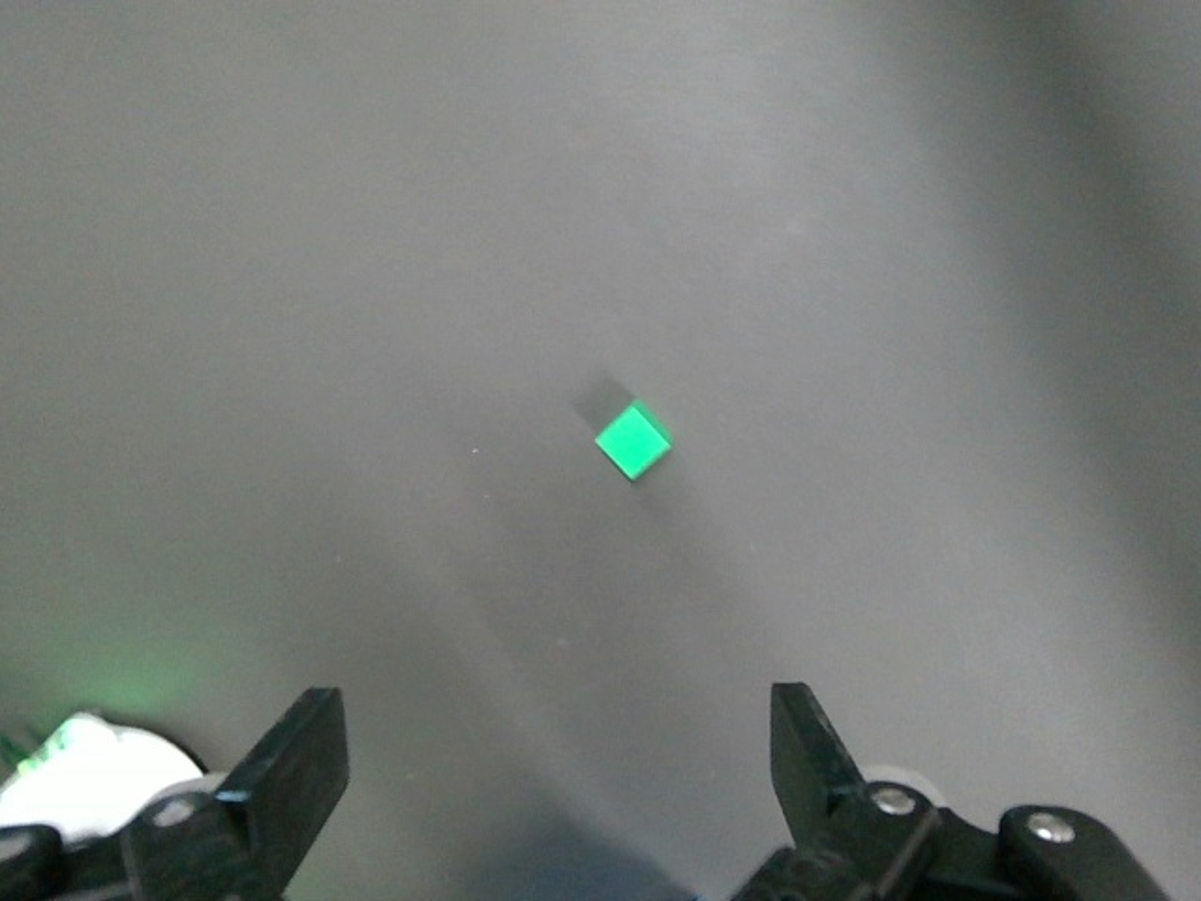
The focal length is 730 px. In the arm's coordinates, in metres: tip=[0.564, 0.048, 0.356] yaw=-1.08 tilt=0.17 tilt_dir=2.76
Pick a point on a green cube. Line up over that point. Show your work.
Green cube: at (635, 440)
Spot straight below the gripper: (653, 456)
Error right in the image ~ -0.012 m
Error up in the image ~ 0.012 m
Image right, in the arm's axes = (cos(yaw), sin(yaw)) = (cos(-1.08), sin(-1.08)) = (0.471, -0.882)
Image up, in the arm's axes = (-sin(yaw), cos(yaw)) = (0.882, 0.471)
Move = error right * image right + error up * image up = -0.012 * (0.471, -0.882) + 0.012 * (0.882, 0.471) = (0.005, 0.016) m
Goal = tip + move = (0.564, 0.048) + (0.005, 0.016) = (0.569, 0.064) m
Distance to move = sqrt(0.005**2 + 0.016**2) = 0.017 m
Lined up already (within 0.02 m)? 0.017 < 0.02, so yes
